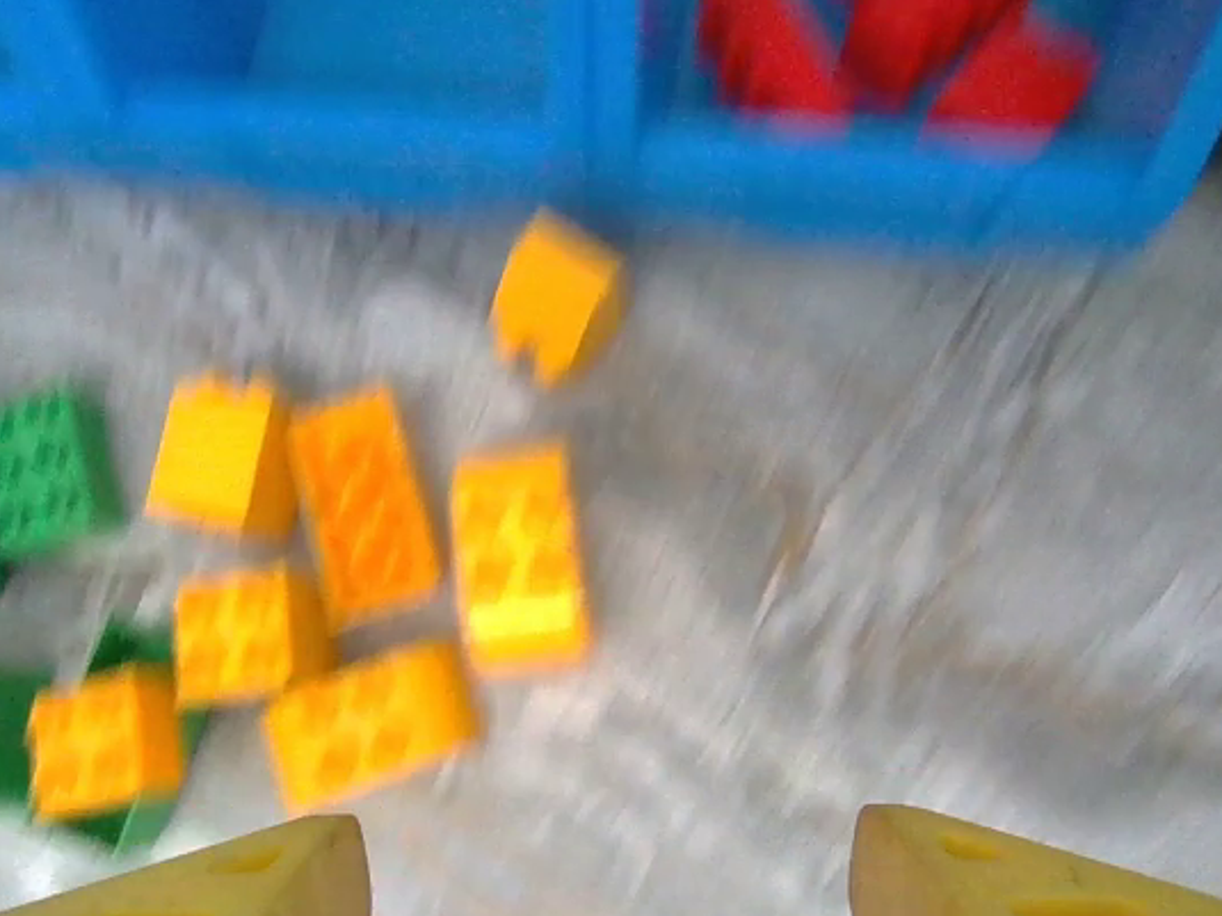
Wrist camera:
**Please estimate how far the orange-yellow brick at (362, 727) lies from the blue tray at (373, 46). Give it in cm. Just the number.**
23.7

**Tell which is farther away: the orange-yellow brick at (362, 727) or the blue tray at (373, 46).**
blue tray

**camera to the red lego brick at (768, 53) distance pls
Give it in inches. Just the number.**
10.5

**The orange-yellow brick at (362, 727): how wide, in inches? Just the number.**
1.3

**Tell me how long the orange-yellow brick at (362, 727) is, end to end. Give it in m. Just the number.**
0.059

